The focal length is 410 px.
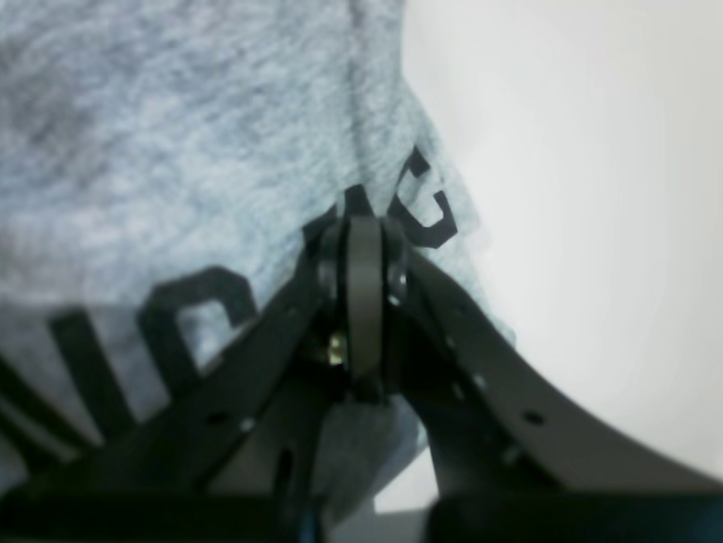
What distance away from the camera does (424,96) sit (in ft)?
0.449

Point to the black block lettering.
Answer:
(163, 328)

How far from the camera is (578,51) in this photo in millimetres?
156

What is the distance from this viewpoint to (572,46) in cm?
15.6

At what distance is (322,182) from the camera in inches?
4.80

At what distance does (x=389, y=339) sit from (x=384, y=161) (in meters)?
0.055

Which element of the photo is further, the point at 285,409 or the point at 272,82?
the point at 272,82

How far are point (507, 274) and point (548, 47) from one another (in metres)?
0.091

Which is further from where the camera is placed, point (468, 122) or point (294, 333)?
point (468, 122)

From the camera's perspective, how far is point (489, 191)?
141 millimetres

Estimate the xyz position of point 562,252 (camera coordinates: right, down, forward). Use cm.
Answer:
(7.5, -0.7, 14.7)

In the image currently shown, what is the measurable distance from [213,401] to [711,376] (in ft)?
0.667

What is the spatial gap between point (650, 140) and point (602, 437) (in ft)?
0.533

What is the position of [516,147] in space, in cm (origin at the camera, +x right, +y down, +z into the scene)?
(5.7, -4.5, 14.6)

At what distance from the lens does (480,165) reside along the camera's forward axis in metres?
0.141

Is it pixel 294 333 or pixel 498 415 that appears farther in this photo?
pixel 294 333

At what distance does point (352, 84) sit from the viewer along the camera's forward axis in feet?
0.405

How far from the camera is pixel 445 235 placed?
12.9 cm
